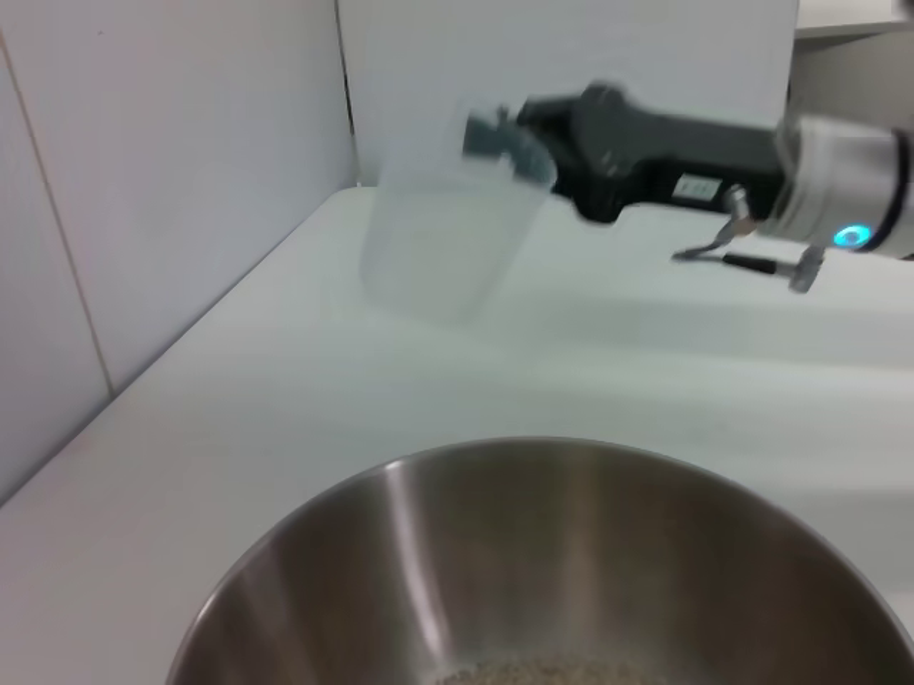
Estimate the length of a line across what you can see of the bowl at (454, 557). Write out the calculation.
True size ~ 20.1 cm
Edges: (239, 561), (846, 561)
Apparent size = 846 - 239 = 607 px
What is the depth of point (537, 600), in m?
0.356
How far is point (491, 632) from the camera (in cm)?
35.6
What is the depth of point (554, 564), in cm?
35.3
